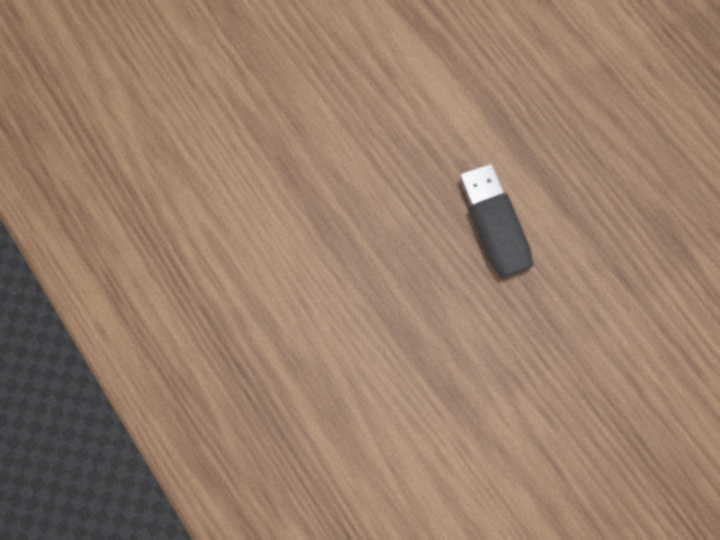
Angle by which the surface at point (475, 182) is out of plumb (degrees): 90°
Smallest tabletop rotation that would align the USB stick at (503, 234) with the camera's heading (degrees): 15°
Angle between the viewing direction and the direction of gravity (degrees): 13°
